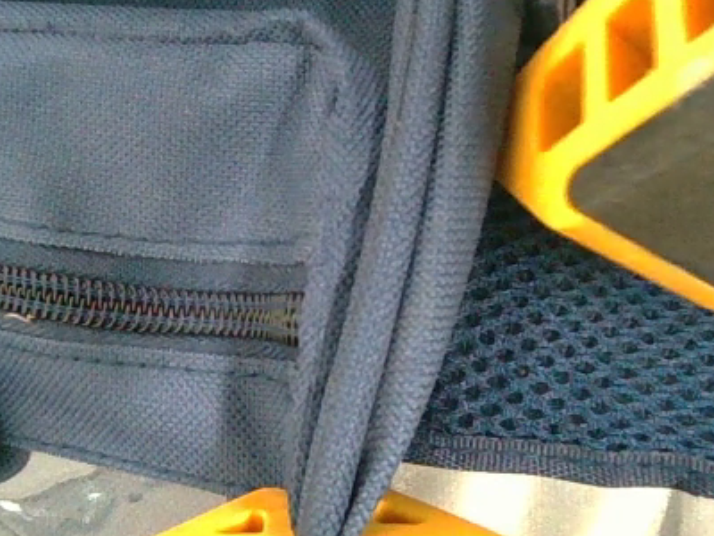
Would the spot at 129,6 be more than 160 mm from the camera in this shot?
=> no
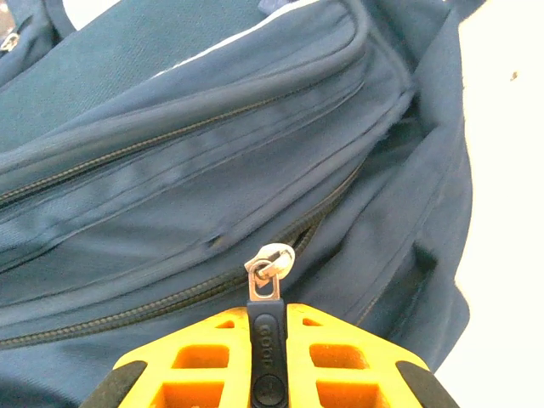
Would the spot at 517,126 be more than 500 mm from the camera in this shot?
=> no
